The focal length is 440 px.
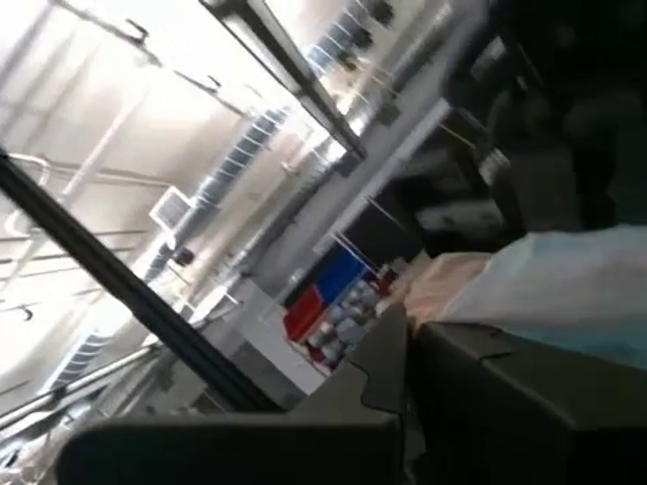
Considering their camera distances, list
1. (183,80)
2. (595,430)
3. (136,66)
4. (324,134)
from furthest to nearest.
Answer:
(324,134) → (183,80) → (136,66) → (595,430)

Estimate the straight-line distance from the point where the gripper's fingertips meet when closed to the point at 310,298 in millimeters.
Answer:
4523

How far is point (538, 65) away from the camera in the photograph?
134mm

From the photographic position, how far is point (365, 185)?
16.298 ft

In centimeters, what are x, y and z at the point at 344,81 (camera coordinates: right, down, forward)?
(22.9, -170.5, 460.9)

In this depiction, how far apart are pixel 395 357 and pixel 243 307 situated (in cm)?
529.0

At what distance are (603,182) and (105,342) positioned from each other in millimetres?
5134

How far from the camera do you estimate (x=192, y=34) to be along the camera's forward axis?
297.2cm

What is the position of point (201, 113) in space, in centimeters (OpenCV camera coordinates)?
(-99.9, -106.5, 369.9)

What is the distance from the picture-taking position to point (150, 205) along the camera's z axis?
411.6 cm

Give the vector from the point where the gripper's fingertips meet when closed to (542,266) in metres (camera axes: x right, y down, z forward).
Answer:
(0.021, -0.015, -0.029)

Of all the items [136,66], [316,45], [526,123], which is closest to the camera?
[526,123]

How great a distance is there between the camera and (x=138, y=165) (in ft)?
11.748

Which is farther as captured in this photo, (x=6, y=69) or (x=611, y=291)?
(x=6, y=69)

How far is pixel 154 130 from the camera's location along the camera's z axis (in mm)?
3418

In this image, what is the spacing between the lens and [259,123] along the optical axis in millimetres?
4027

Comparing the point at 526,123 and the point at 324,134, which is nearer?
the point at 526,123

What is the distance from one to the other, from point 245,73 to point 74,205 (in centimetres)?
168.3

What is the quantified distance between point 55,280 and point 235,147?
1.842 metres

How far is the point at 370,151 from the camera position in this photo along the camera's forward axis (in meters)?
5.024

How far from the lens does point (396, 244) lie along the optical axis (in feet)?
14.995

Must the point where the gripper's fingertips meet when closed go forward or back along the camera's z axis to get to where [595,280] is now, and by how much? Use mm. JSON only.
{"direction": "back", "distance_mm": 35}

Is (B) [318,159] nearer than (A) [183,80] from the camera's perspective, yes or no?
No

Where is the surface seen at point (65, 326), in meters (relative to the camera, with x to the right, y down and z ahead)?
(-2.441, 0.802, 4.333)

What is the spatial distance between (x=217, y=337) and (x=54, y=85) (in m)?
3.375

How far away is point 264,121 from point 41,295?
2367mm

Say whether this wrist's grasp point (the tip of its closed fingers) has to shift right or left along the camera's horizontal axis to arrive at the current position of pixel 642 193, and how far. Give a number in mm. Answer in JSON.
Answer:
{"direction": "right", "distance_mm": 65}
